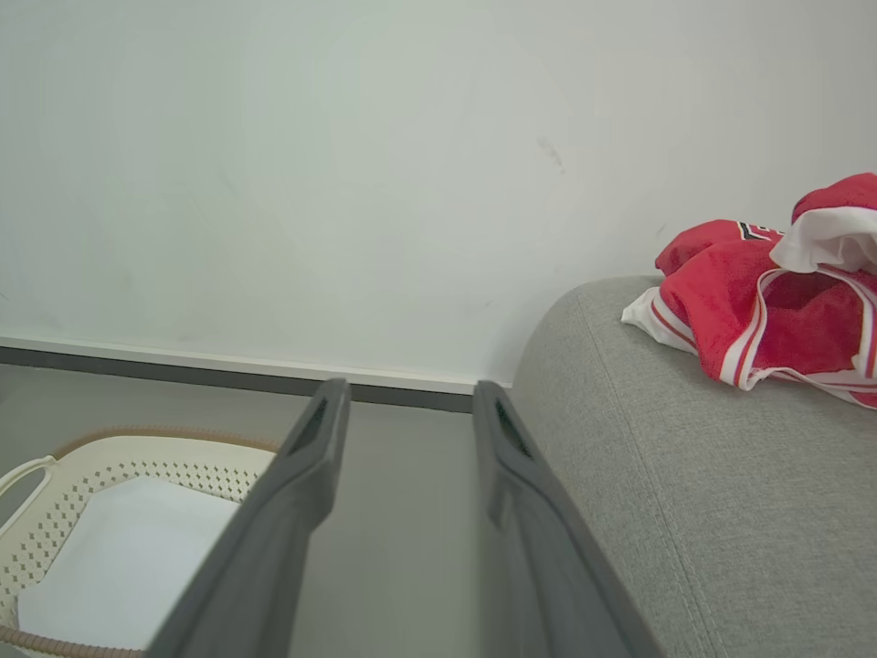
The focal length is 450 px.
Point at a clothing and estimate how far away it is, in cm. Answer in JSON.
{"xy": [829, 301], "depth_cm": 28.5}
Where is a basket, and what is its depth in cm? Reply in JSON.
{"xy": [107, 475], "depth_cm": 53.7}
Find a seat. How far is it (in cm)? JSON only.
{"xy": [702, 511], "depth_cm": 24.6}
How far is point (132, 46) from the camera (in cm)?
52.8
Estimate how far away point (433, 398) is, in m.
0.789
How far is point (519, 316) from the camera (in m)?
0.685
